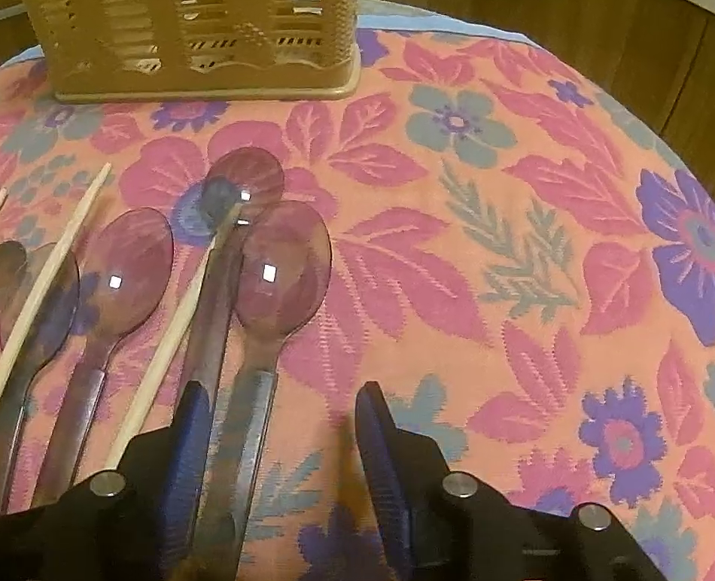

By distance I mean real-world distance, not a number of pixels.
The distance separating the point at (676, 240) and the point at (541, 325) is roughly 11.1 centimetres.
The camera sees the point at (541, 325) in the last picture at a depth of 16.5 centimetres.
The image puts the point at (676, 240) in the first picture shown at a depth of 19.8 centimetres.
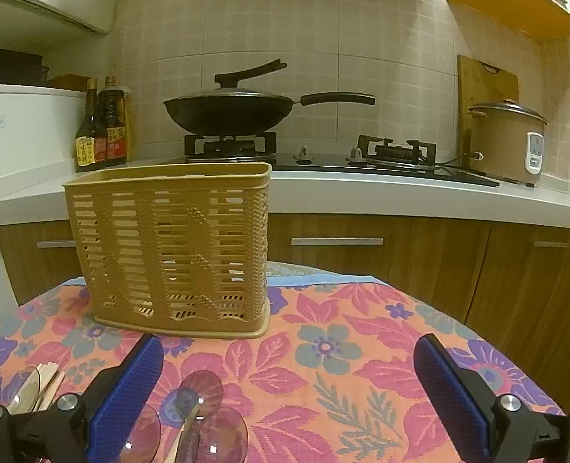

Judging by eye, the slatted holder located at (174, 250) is 23.5 centimetres from the camera.
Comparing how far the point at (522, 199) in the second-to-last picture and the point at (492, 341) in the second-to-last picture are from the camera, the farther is the point at (522, 199) in the second-to-last picture.
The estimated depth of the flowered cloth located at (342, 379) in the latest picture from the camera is 21.6 centimetres.
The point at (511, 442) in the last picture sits 4.1 centimetres from the camera.
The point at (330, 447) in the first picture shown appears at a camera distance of 13.5 centimetres.
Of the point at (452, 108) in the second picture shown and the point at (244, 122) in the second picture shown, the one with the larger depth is the point at (452, 108) in the second picture shown.
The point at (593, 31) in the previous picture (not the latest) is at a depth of 38.1 centimetres.
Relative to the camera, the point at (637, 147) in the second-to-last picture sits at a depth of 23.7 centimetres.
